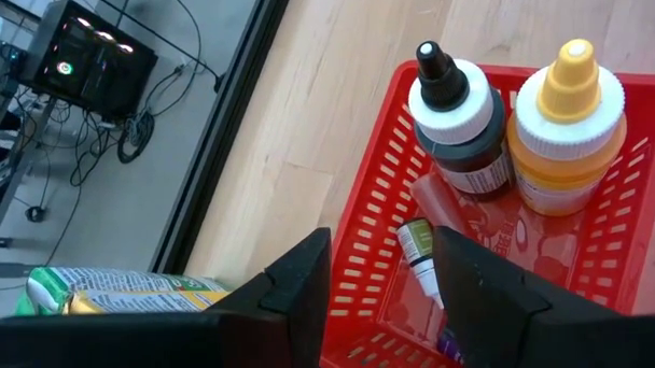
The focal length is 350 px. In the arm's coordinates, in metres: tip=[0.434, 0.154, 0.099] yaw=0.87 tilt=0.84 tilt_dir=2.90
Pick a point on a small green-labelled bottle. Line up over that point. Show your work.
Small green-labelled bottle: pixel (419, 254)
Spot straight below the gripper: (446, 271)
Gap right in the image ≈ -0.009 m
Gap up in the image ≈ 0.007 m
Image right, in the arm's axes = (cos(yaw), sin(yaw)) = (cos(0.87), sin(0.87)) = (0.645, 0.764)
Image up, in the arm's axes = (-sin(yaw), cos(yaw)) = (-0.764, 0.645)
Move = gap right × image right + gap up × image up = -0.009 × (0.645, 0.764) + 0.007 × (-0.764, 0.645) = (-0.011, -0.002) m
Goal = tip + move = (0.434, 0.154) + (-0.011, -0.002) = (0.423, 0.152) m
Distance to move = √((-0.011)² + (-0.002)²) = 0.011 m
Lined up already (within 0.02 m)? 0.011 < 0.02, so yes
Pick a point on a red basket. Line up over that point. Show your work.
Red basket: pixel (630, 211)
Spot straight below the gripper: (446, 271)
Gap right in the image ≈ 0.077 m
Gap up in the image ≈ 0.013 m
Image right, in the arm's axes = (cos(yaw), sin(yaw)) = (cos(0.87), sin(0.87)) = (0.645, 0.764)
Image up, in the arm's axes = (-sin(yaw), cos(yaw)) = (-0.764, 0.645)
Move = gap right × image right + gap up × image up = 0.077 × (0.645, 0.764) + 0.013 × (-0.764, 0.645) = (0.040, 0.067) m
Goal = tip + move = (0.434, 0.154) + (0.040, 0.067) = (0.474, 0.221) m
Distance to move = √(0.040² + 0.067²) = 0.078 m
Lined up already (within 0.02 m)? 0.078 ≥ 0.02, so no
